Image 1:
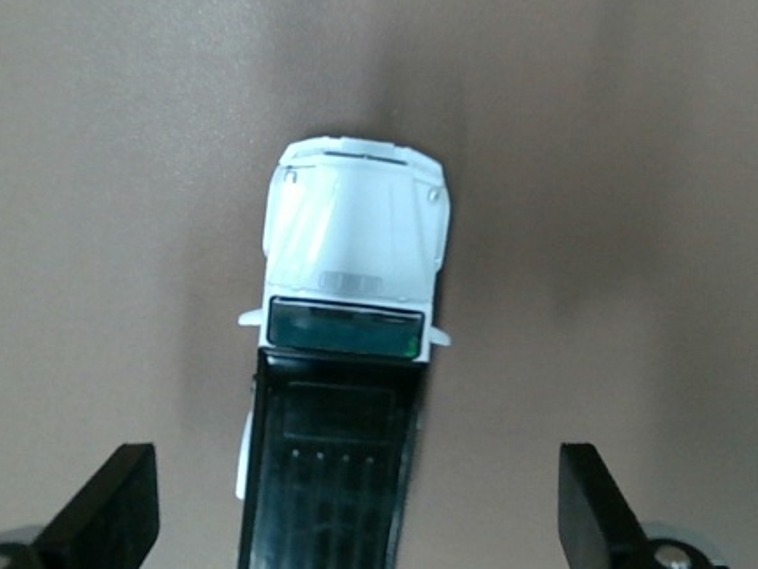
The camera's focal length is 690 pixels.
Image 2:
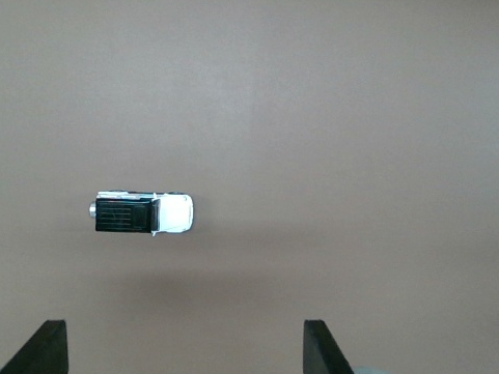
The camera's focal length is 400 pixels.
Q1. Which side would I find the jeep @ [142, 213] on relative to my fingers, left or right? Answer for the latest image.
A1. left

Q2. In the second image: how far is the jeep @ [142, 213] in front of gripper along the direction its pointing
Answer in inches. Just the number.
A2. 13.4

